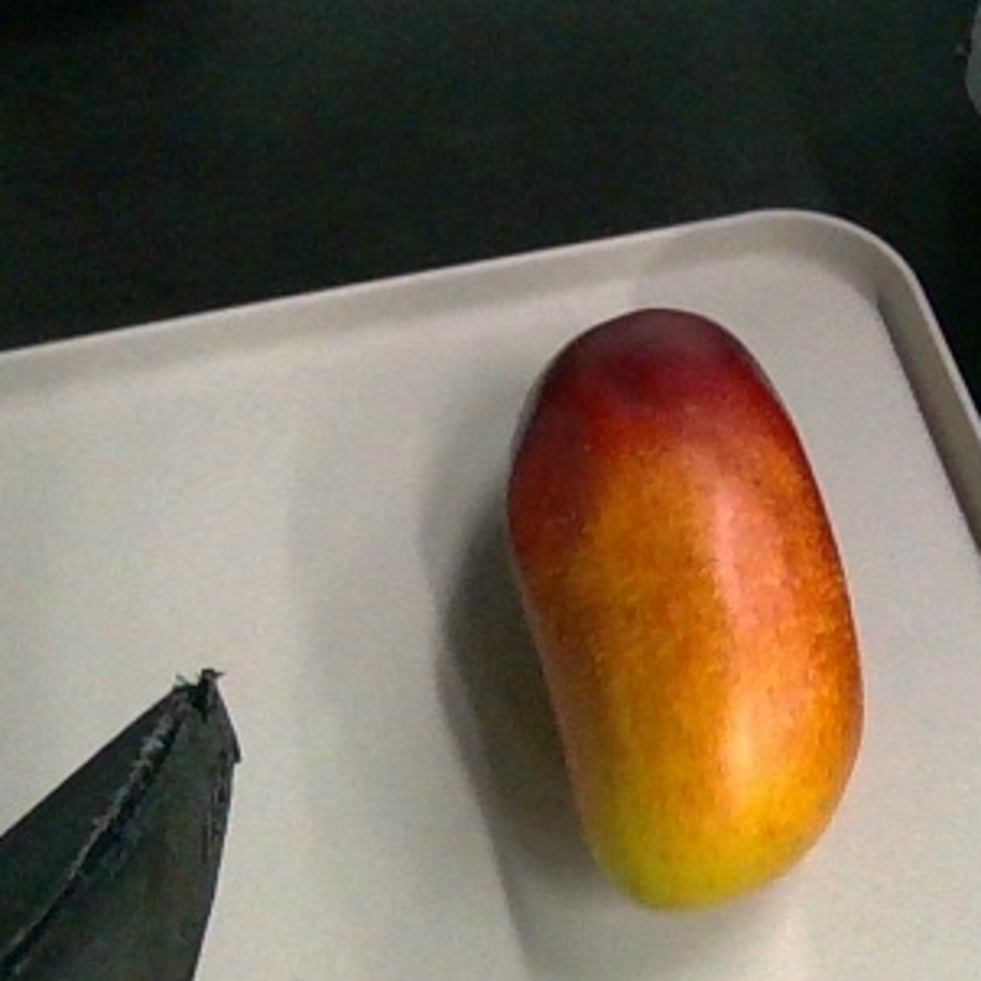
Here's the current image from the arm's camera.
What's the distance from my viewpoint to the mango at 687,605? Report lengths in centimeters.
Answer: 21.8
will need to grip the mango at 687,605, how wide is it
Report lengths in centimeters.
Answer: 5.7
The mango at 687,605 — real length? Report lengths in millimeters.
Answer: 109
